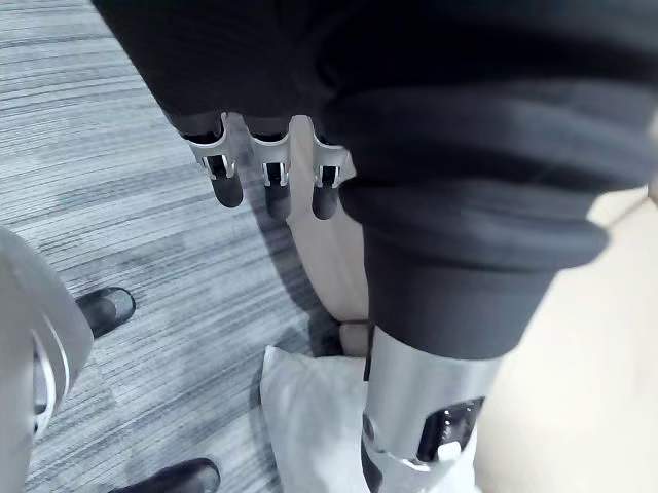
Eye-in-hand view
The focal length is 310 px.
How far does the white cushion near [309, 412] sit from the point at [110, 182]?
approximately 51.7 cm
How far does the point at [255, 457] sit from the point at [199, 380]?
approximately 16.6 cm
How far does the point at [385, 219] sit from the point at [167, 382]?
approximately 58.0 cm
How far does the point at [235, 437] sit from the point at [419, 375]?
approximately 57.7 cm
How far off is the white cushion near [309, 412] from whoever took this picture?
approximately 51.6 cm
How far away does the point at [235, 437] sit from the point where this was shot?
approximately 53.7 cm
